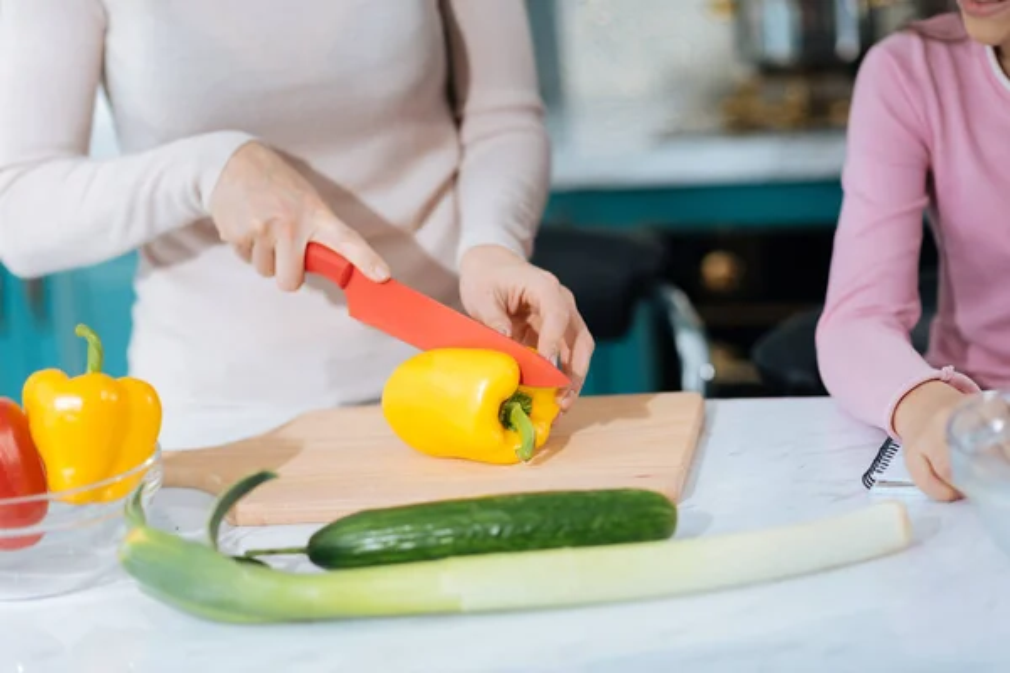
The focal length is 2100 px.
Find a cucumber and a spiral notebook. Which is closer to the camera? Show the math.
Cucumber: at (494, 525), depth: about 118.0 cm
Spiral notebook: at (889, 471), depth: about 131.6 cm
Comparison: 118.0 < 131.6
Closer to the camera: cucumber
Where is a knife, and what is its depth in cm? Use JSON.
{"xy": [423, 317], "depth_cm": 141.6}
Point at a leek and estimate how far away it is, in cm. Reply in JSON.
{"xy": [504, 572], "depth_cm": 114.3}
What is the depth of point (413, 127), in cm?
165.9
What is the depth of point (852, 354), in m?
1.47
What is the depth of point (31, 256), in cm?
155.7
